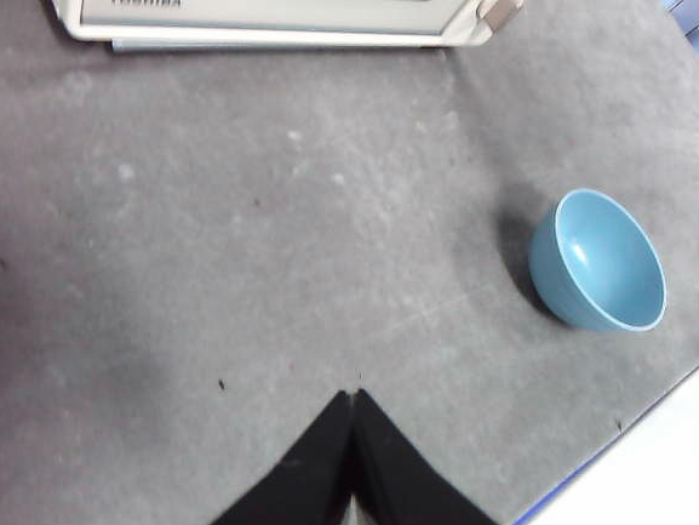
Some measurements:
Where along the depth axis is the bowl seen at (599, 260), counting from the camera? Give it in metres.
0.494 m
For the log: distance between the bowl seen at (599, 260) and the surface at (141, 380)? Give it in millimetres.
397 mm
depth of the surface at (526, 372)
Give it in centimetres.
42.0 cm
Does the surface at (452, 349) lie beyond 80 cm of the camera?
Nope
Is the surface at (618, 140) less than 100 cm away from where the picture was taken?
Yep
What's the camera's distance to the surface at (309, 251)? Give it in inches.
14.6 in
